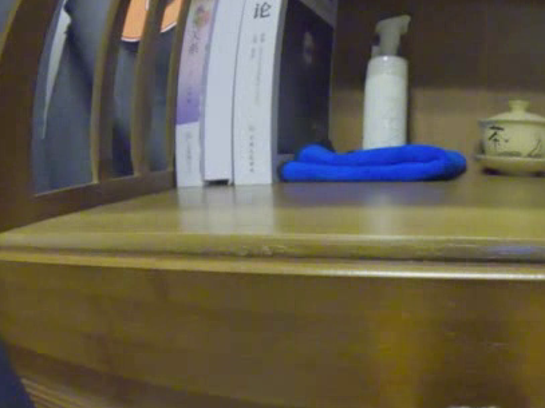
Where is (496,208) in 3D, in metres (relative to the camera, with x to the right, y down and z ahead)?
(0.094, 0.001, 0.166)

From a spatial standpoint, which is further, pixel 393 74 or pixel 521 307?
pixel 393 74

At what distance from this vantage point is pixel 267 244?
0.138 metres

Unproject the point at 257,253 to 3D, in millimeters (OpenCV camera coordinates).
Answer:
(-5, 18, 139)

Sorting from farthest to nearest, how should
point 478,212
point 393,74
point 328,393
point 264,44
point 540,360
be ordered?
point 393,74 > point 264,44 > point 478,212 > point 328,393 > point 540,360

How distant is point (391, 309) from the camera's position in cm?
11.4

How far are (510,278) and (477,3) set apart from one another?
17.61 inches

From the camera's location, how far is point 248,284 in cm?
13.2

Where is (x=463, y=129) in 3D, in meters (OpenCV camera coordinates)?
(0.199, -0.097, 0.428)

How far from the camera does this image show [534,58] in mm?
386

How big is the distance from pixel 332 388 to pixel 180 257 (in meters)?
0.072

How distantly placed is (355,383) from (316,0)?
0.418m

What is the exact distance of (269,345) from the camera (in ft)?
0.435

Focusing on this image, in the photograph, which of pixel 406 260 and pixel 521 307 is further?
pixel 406 260

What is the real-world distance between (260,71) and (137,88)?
0.110 metres

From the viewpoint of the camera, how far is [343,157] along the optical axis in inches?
13.67

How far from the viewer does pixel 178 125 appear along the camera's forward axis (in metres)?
0.392

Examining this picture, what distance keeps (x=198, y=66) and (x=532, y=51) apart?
0.345 metres

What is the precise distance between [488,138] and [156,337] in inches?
13.53

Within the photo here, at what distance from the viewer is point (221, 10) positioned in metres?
0.360

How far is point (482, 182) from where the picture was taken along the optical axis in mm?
294

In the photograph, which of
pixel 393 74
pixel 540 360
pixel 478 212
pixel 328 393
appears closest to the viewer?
pixel 540 360

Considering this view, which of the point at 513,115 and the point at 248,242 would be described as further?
the point at 513,115
